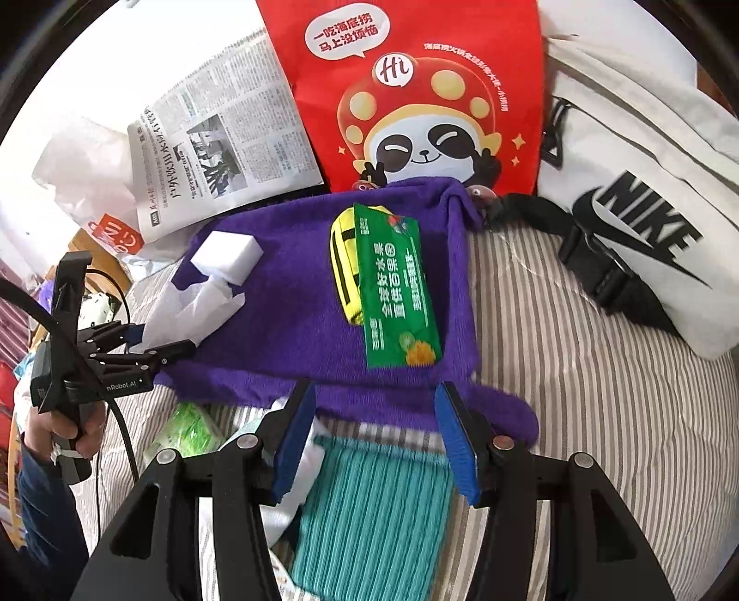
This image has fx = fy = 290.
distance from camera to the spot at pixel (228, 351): 10 in
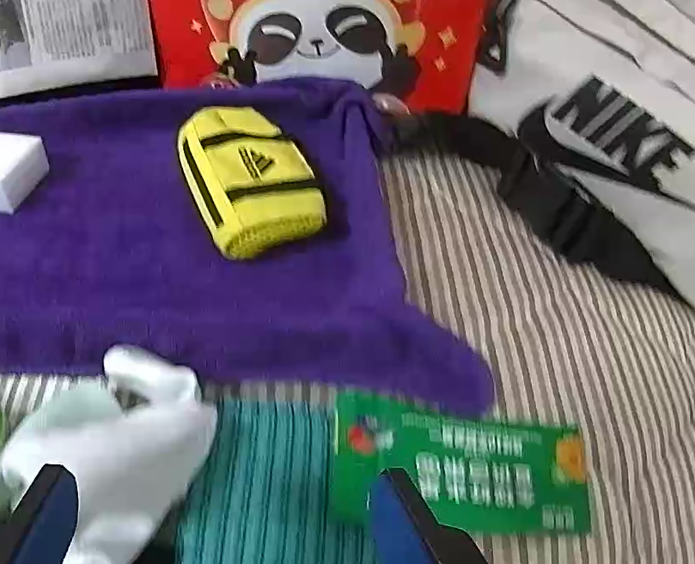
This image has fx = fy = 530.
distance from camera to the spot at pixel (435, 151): 15 in
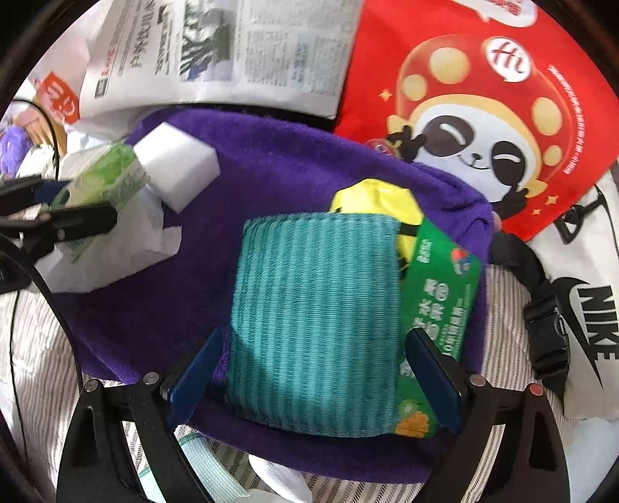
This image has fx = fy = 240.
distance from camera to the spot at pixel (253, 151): 7 in
